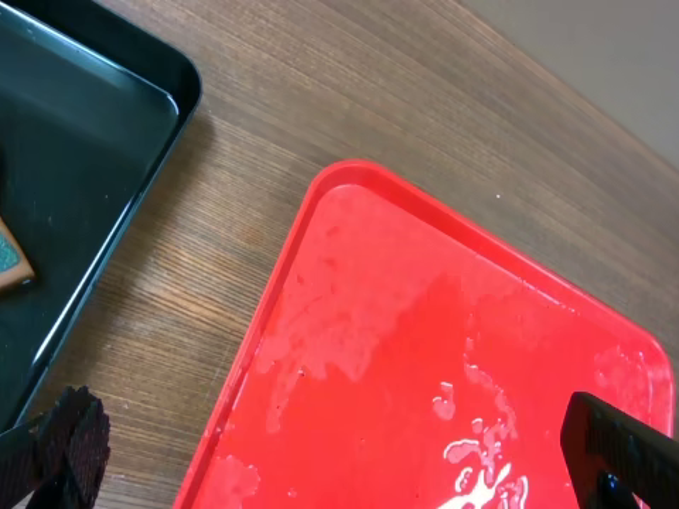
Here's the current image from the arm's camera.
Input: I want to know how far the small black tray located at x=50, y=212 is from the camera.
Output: Depth: 25.7 centimeters.
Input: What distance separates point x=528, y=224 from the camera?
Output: About 42.4 centimeters.
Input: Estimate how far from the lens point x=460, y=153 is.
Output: Maybe 40.6 centimeters.
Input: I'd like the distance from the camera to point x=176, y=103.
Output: 29.8 centimeters, roughly.
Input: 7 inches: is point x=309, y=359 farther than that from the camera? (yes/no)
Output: yes
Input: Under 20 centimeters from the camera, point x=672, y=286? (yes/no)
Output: no
